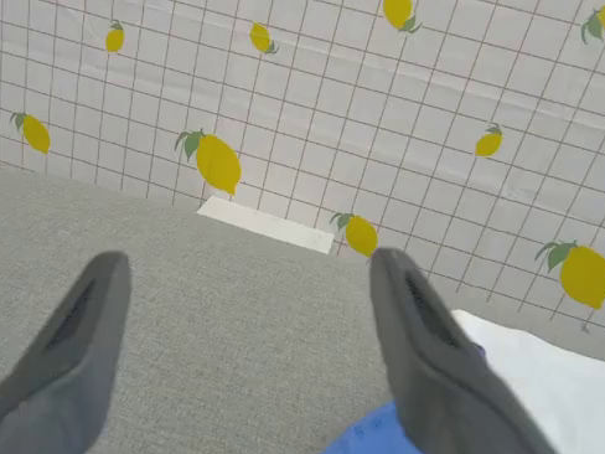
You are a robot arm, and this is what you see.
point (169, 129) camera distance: 1.007 m
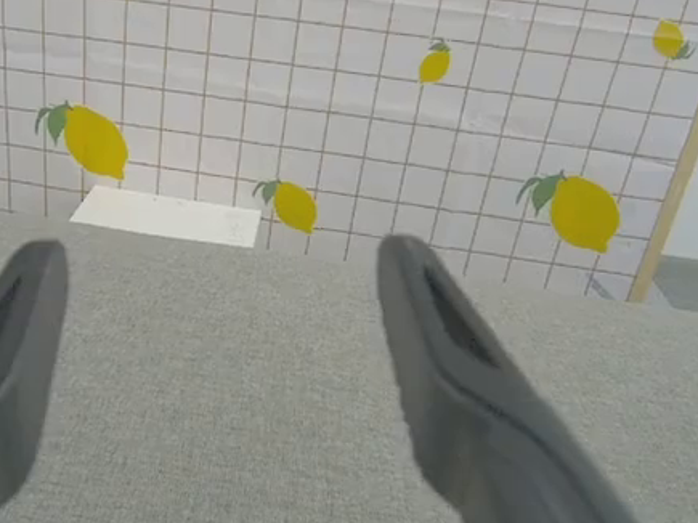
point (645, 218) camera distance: 1.008 m
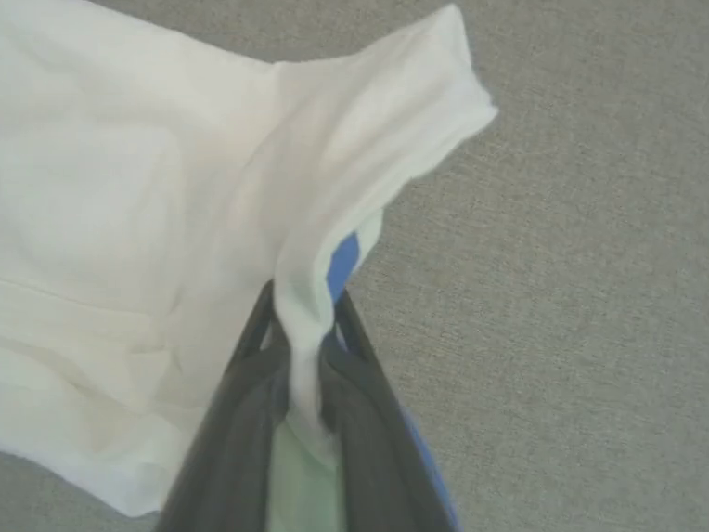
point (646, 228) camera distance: 0.227 m
